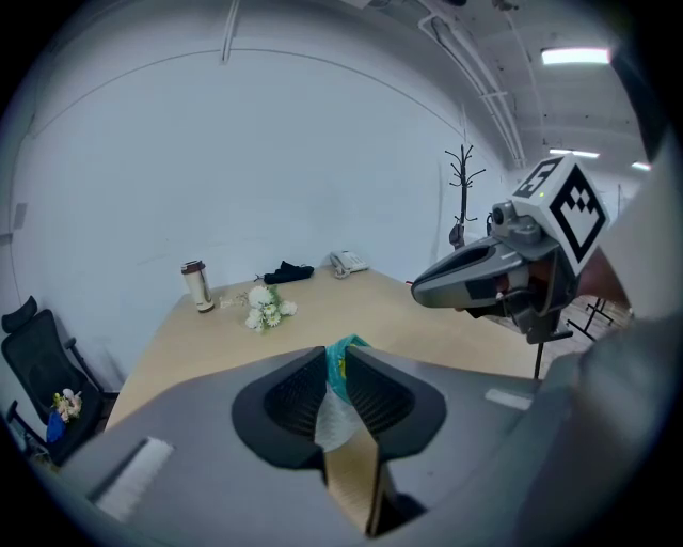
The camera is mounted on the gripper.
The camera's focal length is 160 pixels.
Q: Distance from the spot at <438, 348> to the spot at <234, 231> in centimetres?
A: 92.2 centimeters
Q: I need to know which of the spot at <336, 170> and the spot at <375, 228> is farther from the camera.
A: The spot at <375, 228>
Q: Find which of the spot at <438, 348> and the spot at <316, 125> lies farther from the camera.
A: The spot at <316, 125>
